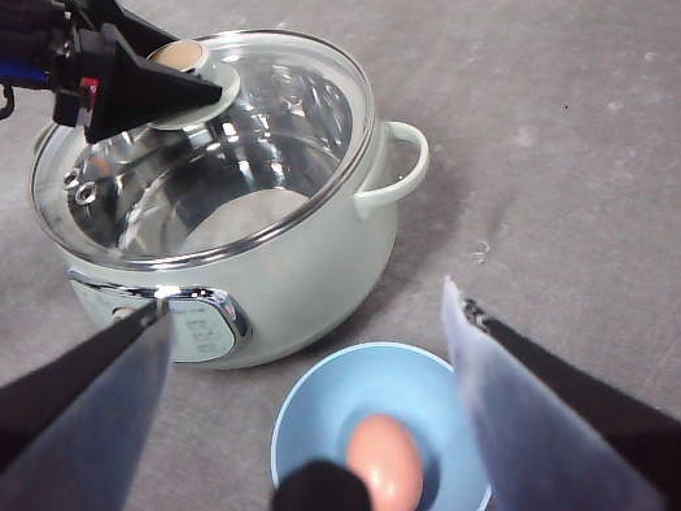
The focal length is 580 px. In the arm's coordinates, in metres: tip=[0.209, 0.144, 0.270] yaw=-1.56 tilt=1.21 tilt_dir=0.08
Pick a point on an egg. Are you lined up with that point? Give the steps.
Egg: pixel (387, 455)
Where the gripper would land if lowered straight down: below the image
Gap right in the image: about 0.008 m
Gap up in the image: about 0.062 m
Image right, in the arm's axes = (cos(yaw), sin(yaw)) = (cos(-1.56), sin(-1.56)) = (0.011, -1.000)
Image up, in the arm's axes = (-sin(yaw), cos(yaw)) = (1.000, 0.011)
Move = gap right * image right + gap up * image up = 0.008 * (0.011, -1.000) + 0.062 * (1.000, 0.011) = (0.062, -0.007) m
New position = tip + move = (0.209, 0.144) + (0.062, -0.007) = (0.271, 0.137) m
Length of the move = sqrt(0.062^2 + (-0.007)^2) = 0.062 m
Lined up (within 0.02 m)? 0.062 >= 0.02, so no
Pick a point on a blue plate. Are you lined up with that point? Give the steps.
Blue plate: pixel (315, 409)
Where the gripper would land if lowered straight down: below the image
Gap right in the image: about -0.033 m
Gap up in the image: about 0.092 m
Image right, in the arm's axes = (cos(yaw), sin(yaw)) = (cos(-1.56), sin(-1.56)) = (0.011, -1.000)
Image up, in the arm's axes = (-sin(yaw), cos(yaw)) = (1.000, 0.011)
Move = gap right * image right + gap up * image up = -0.033 * (0.011, -1.000) + 0.092 * (1.000, 0.011) = (0.092, 0.034) m
New position = tip + move = (0.209, 0.144) + (0.092, 0.034) = (0.301, 0.178) m
Length of the move = sqrt(0.092^2 + 0.034^2) = 0.098 m
Lined up (within 0.02 m)? 0.098 >= 0.02, so no
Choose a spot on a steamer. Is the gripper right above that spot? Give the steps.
Steamer: pixel (302, 265)
Where the gripper would land if lowered straight down: below the image
Gap right in the image: about -0.030 m
Gap up in the image: about 0.148 m
Image right, in the arm's axes = (cos(yaw), sin(yaw)) = (cos(-1.56), sin(-1.56)) = (0.011, -1.000)
Image up, in the arm's axes = (-sin(yaw), cos(yaw)) = (1.000, 0.011)
Move = gap right * image right + gap up * image up = -0.030 * (0.011, -1.000) + 0.148 * (1.000, 0.011) = (0.148, 0.032) m
New position = tip + move = (0.209, 0.144) + (0.148, 0.032) = (0.357, 0.176) m
Length of the move = sqrt(0.148^2 + 0.032^2) = 0.151 m
Lined up (within 0.02 m)? 0.151 >= 0.02, so no
